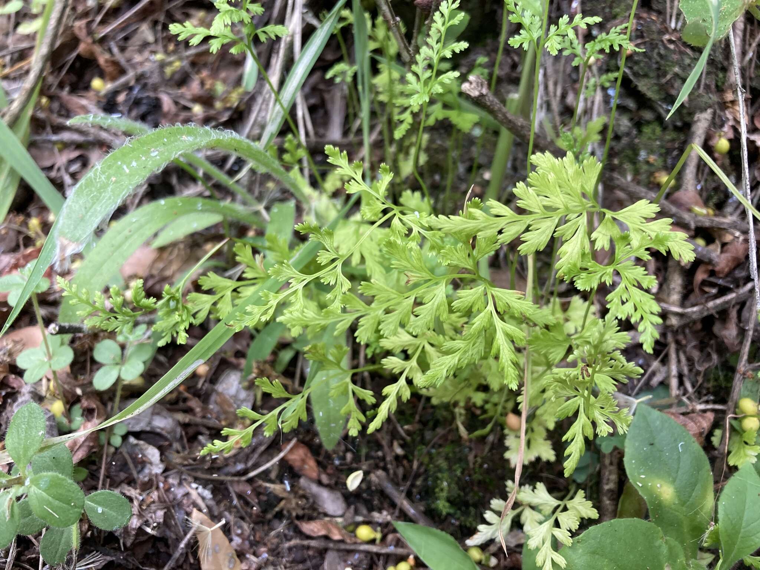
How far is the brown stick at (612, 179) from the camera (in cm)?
38.0
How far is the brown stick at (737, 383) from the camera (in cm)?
35.5
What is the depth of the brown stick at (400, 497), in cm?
37.0
